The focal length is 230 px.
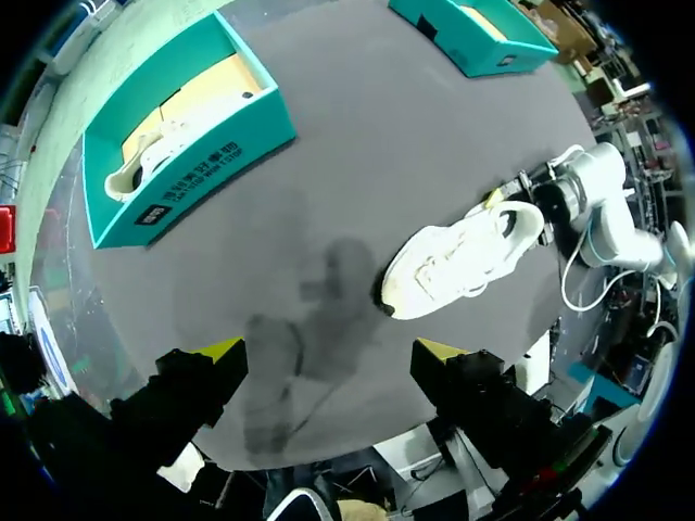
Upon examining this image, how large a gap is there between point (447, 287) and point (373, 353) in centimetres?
17.5

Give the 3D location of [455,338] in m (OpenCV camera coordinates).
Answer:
(0.215, 0.146, 0.370)

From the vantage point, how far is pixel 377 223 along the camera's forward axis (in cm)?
35.0

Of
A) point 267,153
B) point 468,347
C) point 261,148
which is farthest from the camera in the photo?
point 468,347

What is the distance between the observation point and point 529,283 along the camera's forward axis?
36.5 cm

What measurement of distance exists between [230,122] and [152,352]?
50.8cm

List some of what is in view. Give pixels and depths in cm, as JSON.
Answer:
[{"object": "shoe", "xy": [456, 262], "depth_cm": 27.7}]

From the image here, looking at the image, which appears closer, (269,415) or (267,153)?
(267,153)

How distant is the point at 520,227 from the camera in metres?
0.292

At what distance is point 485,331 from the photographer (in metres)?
0.371

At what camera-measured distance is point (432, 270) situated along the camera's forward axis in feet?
0.935

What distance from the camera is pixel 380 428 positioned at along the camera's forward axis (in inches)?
15.15

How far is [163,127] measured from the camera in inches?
8.95

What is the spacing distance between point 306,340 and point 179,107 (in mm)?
467

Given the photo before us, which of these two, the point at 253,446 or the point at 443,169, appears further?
the point at 253,446

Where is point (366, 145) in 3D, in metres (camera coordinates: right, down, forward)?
(0.043, -0.183, 0.338)

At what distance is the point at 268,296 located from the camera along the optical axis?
0.357 metres

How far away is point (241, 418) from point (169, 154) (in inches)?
20.50
